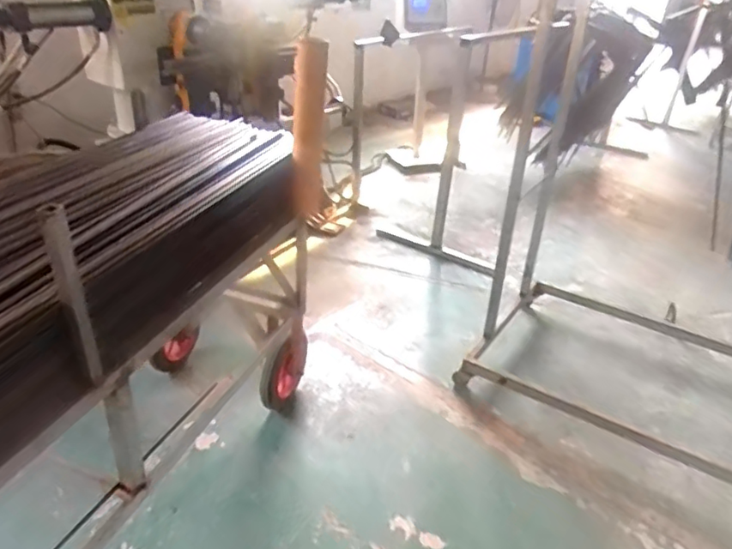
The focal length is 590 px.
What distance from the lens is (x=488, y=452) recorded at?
6.582 ft

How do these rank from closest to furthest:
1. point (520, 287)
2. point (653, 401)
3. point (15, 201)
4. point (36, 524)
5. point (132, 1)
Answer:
point (15, 201) → point (36, 524) → point (132, 1) → point (653, 401) → point (520, 287)

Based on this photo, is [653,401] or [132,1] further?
[653,401]

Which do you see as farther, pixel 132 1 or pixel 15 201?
pixel 132 1

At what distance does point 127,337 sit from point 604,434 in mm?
1668

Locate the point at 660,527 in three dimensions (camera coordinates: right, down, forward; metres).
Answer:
(0.896, 0.772, 1.781)

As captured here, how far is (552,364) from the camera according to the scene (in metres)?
2.432

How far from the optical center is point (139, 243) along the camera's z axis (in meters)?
1.268

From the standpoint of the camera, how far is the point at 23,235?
1.165m

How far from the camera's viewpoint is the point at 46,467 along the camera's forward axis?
1.704 metres

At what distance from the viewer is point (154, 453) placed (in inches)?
54.93

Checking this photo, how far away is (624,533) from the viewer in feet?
5.764

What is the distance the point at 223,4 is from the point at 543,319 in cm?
198.0

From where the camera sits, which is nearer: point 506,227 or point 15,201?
point 15,201

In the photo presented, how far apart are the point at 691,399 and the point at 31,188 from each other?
241.5 cm

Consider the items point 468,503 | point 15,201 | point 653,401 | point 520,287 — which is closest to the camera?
point 15,201

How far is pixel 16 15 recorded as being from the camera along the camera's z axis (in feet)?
6.285

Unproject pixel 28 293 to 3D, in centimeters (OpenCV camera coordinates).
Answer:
(-59.3, 3.4, 102.9)

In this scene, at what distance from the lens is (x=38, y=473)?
168.4 centimetres

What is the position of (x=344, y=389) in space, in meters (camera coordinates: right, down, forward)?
(-0.082, 0.435, 2.222)

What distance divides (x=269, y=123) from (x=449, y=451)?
1656 millimetres

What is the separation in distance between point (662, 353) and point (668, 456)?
1.959 ft

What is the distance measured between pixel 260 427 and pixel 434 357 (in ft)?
2.565
